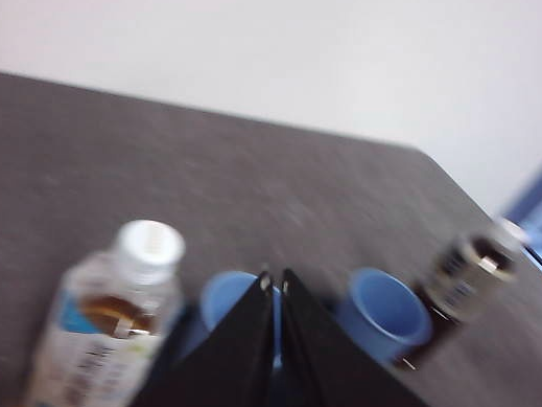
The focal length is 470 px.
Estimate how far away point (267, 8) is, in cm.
78.1
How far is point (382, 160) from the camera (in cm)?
105.4
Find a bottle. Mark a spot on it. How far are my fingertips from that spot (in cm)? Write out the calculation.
Where the fingertips would meet: at (281, 285), depth ≈ 12.3 cm
Bottle: at (476, 265), depth ≈ 49.0 cm
Ahead = object depth - fingertip depth = 49.0 - 12.3 = 36.7 cm
Right of the fingertips ≈ 20.4 cm
Down from the fingertips ≈ 6.7 cm
Straight-line distance = sqrt(ahead^2 + right^2 + down^2) = sqrt(36.7^2 + 20.4^2 + 6.7^2) = 42.5 cm
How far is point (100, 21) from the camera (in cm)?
68.4
